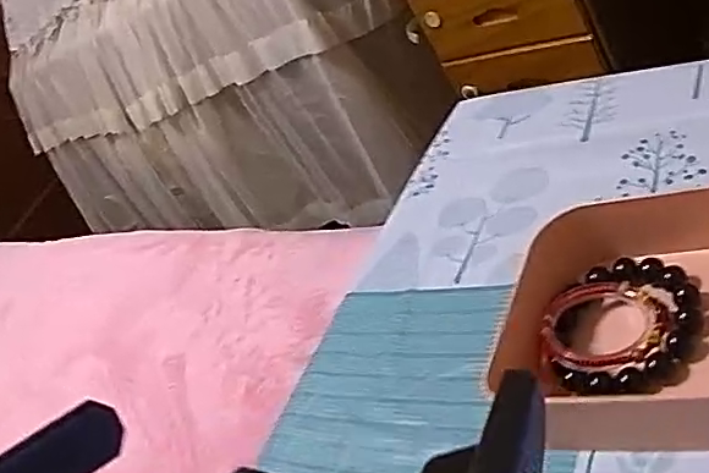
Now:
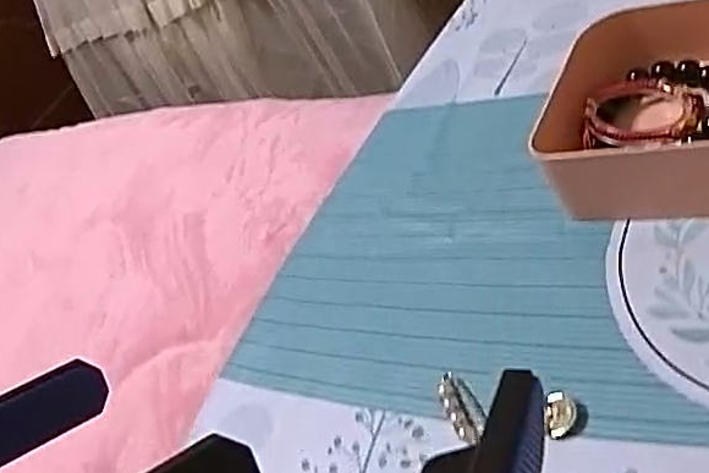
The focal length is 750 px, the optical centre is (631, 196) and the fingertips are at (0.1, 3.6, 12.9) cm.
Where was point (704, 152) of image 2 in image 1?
[664, 403]
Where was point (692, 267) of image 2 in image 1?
out of view
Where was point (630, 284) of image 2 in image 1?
out of view
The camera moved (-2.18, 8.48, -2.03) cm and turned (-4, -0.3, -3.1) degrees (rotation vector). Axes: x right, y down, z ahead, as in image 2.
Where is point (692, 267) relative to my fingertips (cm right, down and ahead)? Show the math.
Match in image 1: out of view, so can't triangulate
Estimated depth ~ 34.0 cm
Right of the camera = (x - centre x) * depth / focal length = (692 - 631) * 34.0 / 750 = 2.8 cm
Down from the camera = (y - centre y) * depth / focal length = (267 - 196) * 34.0 / 750 = 3.2 cm
Offset = (right, down, depth) - fingertips = (2.8, 3.2, 34.0) - (0.1, 3.6, 12.9) = (2.7, -0.4, 21.1) cm
Would the fingertips close on that exact spot? no
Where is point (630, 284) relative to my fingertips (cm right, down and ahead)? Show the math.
Match in image 1: out of view, so can't triangulate
Estimated depth ~ 34.5 cm
Right of the camera = (x - centre x) * depth / focal length = (630 - 631) * 34.5 / 750 = 0.0 cm
Down from the camera = (y - centre y) * depth / focal length = (284 - 196) * 34.5 / 750 = 4.0 cm
Offset = (right, down, depth) - fingertips = (0.0, 4.0, 34.5) - (0.1, 3.6, 12.9) = (-0.1, 0.4, 21.6) cm
Would the fingertips close on that exact spot? no
